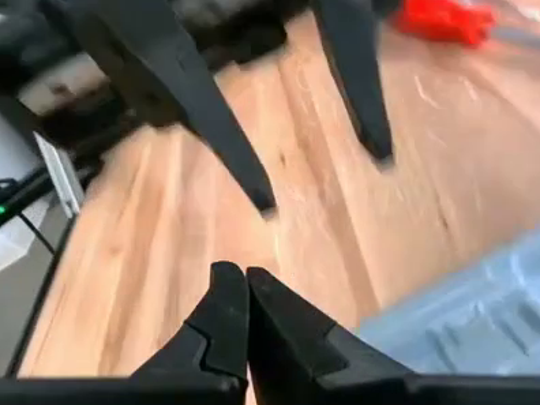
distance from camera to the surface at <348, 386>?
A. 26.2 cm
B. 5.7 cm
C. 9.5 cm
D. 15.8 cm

B

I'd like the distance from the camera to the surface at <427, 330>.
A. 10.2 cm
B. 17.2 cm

B

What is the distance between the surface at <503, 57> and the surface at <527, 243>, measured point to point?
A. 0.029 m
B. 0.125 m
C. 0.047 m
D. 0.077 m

B

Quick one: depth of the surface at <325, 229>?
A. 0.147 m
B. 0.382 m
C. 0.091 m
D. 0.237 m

D

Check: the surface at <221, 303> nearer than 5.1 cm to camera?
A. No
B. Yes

A

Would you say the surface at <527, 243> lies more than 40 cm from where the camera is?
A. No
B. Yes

A

